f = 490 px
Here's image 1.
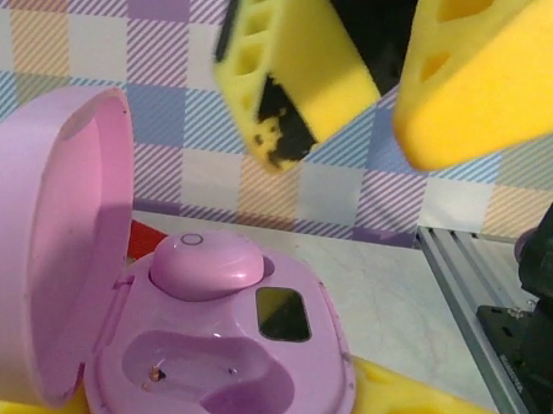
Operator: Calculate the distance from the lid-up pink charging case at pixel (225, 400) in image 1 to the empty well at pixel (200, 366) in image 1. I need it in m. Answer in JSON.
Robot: {"value_m": 0.007}
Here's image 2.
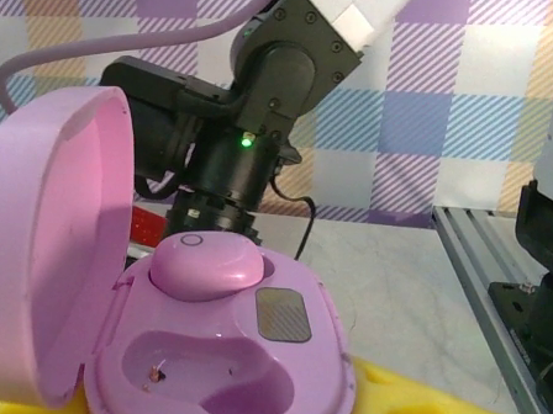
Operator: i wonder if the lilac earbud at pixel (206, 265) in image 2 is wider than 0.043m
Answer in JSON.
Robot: {"value": false}
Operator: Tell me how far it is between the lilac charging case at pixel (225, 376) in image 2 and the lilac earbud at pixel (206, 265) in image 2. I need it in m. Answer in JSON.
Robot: {"value_m": 0.019}
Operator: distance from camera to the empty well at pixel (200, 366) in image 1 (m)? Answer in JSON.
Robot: {"value_m": 0.072}
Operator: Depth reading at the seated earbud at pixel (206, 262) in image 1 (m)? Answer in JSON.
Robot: {"value_m": 0.084}
